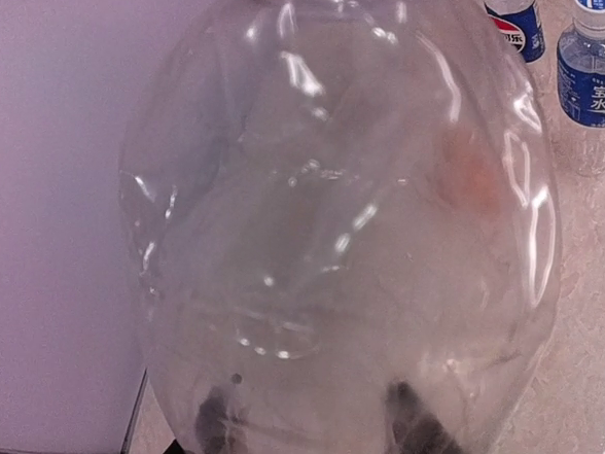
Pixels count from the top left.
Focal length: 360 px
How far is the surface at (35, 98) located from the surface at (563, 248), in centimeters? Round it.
Going straight from the surface at (35, 98) to the surface at (563, 248) covers 72 cm.
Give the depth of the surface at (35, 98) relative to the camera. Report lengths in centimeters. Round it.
The camera sees the surface at (35, 98) at a depth of 43 cm.
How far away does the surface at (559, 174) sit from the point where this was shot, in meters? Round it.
The surface at (559, 174) appears at a camera distance of 0.32 m.
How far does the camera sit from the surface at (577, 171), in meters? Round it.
In this image, the depth of the surface at (577, 171) is roughly 0.31 m.
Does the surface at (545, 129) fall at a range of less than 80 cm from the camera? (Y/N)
Y
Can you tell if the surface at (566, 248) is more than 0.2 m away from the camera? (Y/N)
Y
